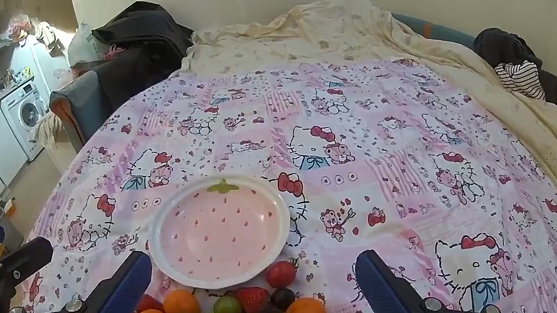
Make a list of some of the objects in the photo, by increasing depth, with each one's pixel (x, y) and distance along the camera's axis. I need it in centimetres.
- dark purple round fruit: [281, 298], 24.5 cm
- red tomato: [147, 302], 24.6 cm
- red tomato: [280, 274], 26.3 cm
- pink strawberry plate: [214, 232], 35.2 cm
- white plastic bag: [84, 47], 85.6 cm

